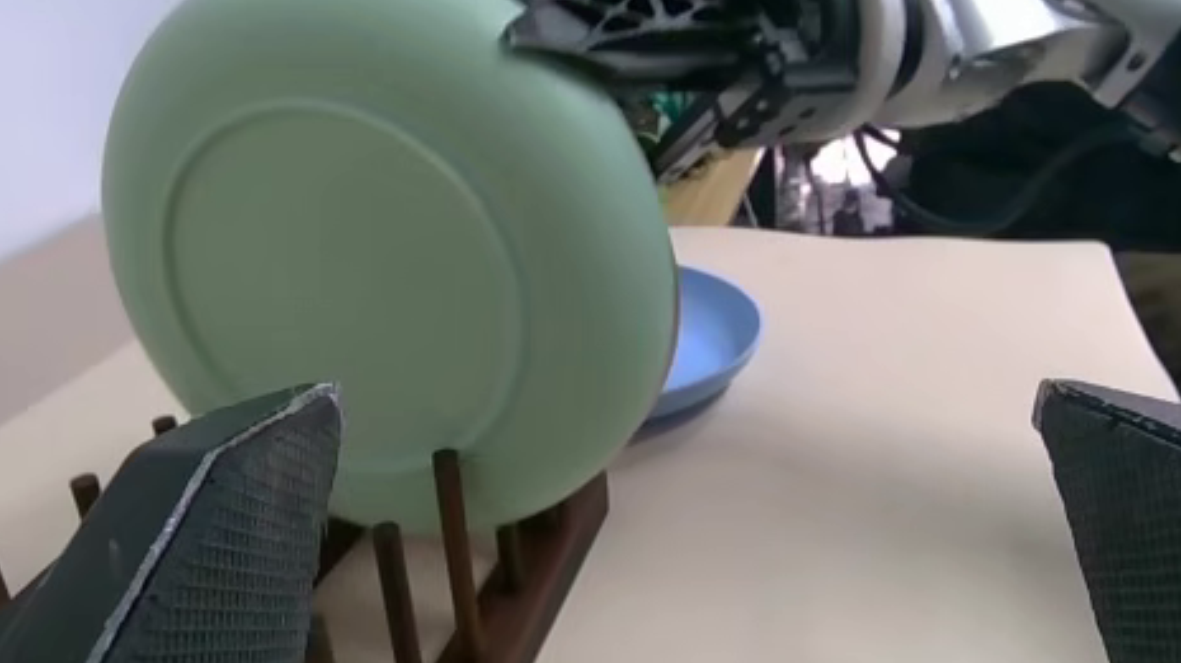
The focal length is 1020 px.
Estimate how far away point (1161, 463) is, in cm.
8.0
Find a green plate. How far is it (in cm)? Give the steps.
Pixel: (379, 204)
Endpoints: (171, 15), (601, 468)
Size in pixels = sqrt((601 - 171)^2 + (468 - 15)^2) = 625 px
Actual size ≈ 18.1 cm
Distance from the camera = focal length * actual size / size in pixels = 1020 * 18.1 / 625 = 29.5 cm
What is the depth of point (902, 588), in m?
0.364
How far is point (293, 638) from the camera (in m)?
0.086
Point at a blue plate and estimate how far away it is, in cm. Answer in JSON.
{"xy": [717, 336], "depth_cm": 55.6}
